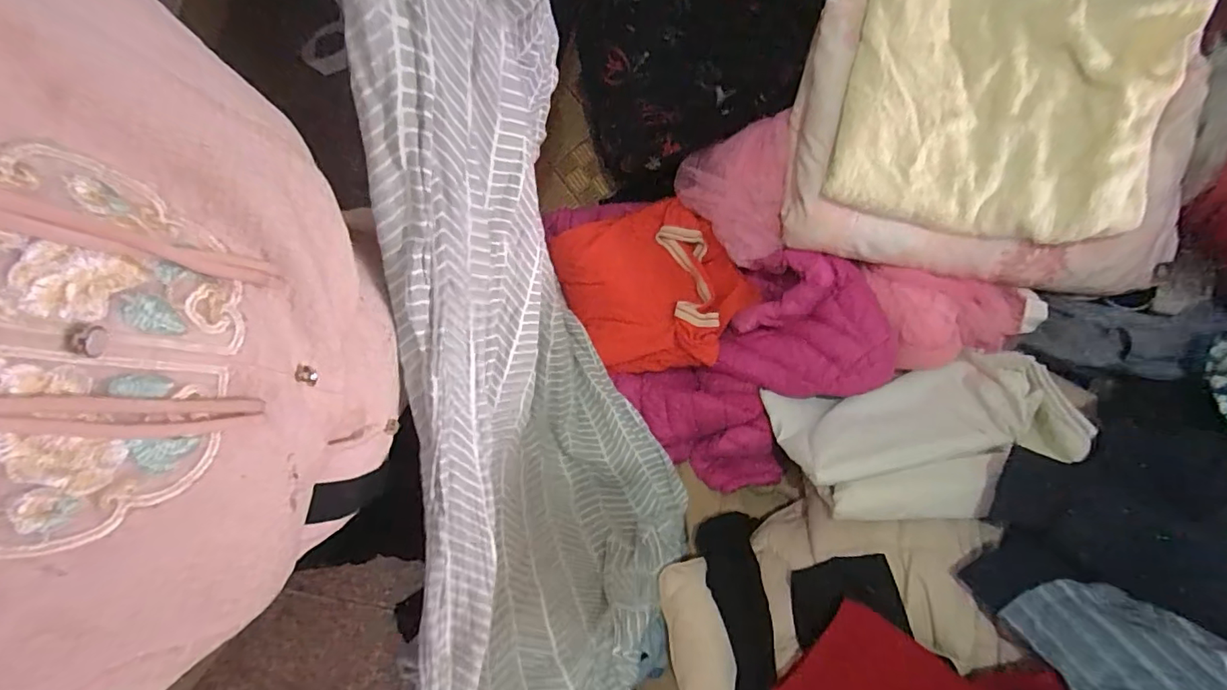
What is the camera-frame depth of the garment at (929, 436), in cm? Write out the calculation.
Opposite edges: (786, 455), (1096, 397)
Actual size across the line of sight ≈ 38.0 cm
Size in the image = √((1096 - 786)² + (455 - 397)²) = 315 px
Focal length ≈ 540 px
Distance from the camera = focal length × actual size / size in the image = 540 × 38.0 / 315 = 65.1 cm
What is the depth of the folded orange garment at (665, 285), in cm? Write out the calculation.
Opposite edges: (576, 317), (734, 264)
Actual size across the line of sight ≈ 24.5 cm
Size in the image = √((734 - 576)² + (317 - 264)²) = 167 px
Distance from the camera = focal length × actual size / size in the image = 540 × 24.5 / 167 = 79.2 cm
